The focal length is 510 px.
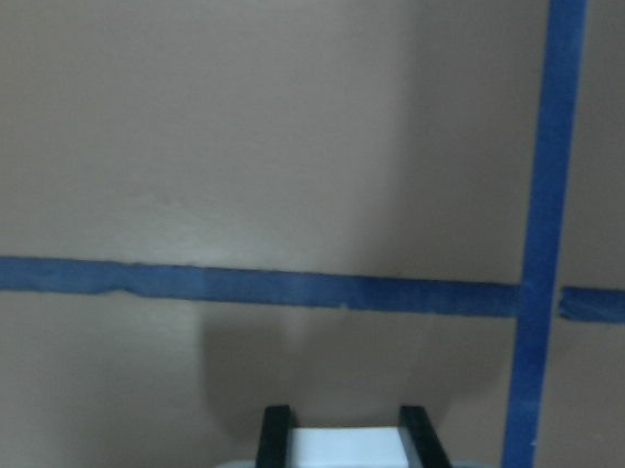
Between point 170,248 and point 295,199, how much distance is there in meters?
0.04

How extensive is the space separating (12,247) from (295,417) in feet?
0.34

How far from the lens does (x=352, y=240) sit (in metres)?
0.16

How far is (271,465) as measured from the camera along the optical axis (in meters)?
0.12

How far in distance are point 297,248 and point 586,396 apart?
0.10 meters

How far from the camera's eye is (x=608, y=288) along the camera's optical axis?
0.16m

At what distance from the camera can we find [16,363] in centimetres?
16.5

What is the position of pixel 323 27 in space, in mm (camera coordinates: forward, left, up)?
(152, -3, 60)

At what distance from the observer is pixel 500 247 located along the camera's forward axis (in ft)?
0.52

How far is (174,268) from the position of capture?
161 millimetres

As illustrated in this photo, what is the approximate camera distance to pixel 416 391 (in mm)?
165

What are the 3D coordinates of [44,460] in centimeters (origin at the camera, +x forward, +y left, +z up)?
(16.9, 9.0, -7.6)

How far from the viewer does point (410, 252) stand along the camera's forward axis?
0.524ft

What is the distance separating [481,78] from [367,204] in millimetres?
50

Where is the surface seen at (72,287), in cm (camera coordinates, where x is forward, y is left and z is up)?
(16.2, 7.6, -1.7)

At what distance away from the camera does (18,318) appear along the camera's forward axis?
163 millimetres

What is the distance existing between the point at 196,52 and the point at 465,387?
13.3 centimetres

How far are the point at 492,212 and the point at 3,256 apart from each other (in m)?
0.15
